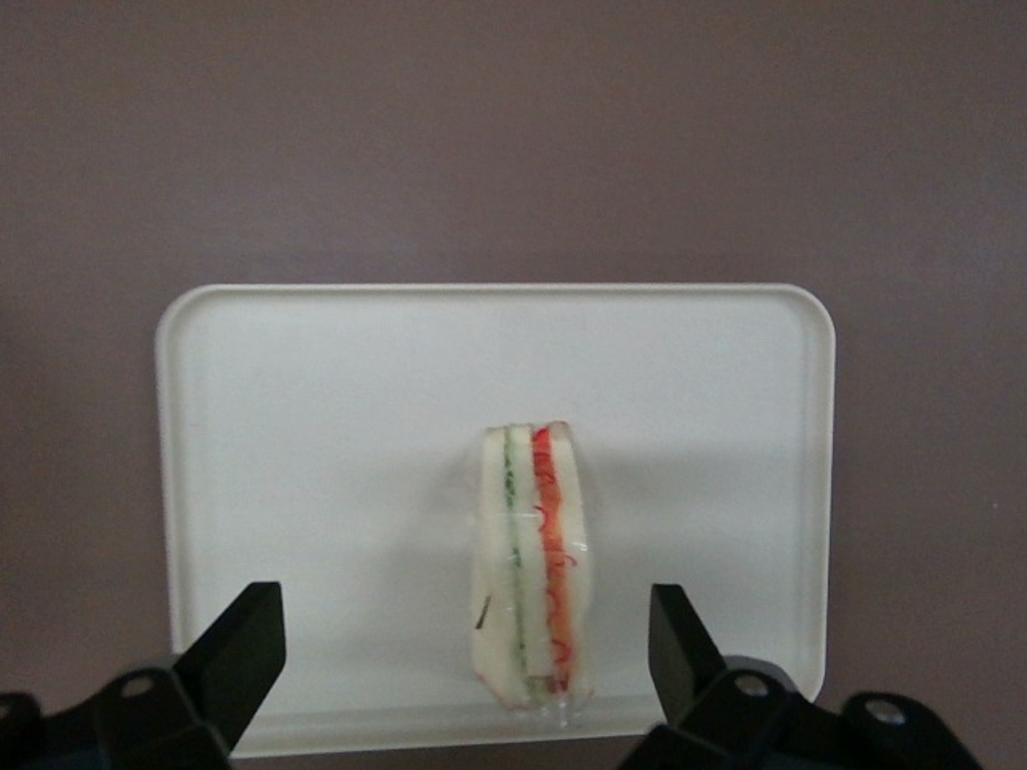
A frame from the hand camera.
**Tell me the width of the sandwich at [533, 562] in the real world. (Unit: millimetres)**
60 millimetres or so.

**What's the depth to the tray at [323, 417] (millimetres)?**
I'd say 347 millimetres.

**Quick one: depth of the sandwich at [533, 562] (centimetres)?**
About 30.5 centimetres from the camera.

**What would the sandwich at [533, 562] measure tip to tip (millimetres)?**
It's 144 millimetres long.

